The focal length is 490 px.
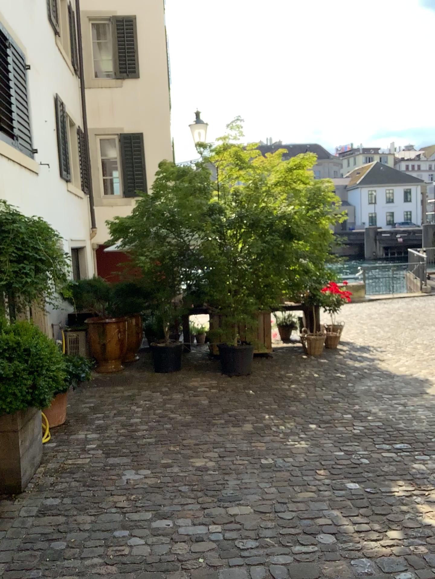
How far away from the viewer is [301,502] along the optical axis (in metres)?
2.96

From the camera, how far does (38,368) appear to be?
326 cm

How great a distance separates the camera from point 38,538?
262cm

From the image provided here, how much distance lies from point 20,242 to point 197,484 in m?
2.52

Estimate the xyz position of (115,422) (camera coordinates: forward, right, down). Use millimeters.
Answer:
(4535, -959, 1263)

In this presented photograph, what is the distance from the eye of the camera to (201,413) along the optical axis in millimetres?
4750

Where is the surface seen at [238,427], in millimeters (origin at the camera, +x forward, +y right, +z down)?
(4348, 174, 1251)

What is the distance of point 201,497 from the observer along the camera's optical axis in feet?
9.99

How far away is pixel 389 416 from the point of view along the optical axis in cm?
448

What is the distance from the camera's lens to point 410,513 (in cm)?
282

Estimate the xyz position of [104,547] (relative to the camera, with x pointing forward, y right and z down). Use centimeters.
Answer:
(253, -59, 135)

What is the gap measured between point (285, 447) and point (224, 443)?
0.50 meters

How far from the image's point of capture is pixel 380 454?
3648mm

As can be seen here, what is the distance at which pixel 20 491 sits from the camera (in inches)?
125

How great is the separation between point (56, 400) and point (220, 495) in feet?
6.63

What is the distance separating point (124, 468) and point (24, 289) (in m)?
1.68
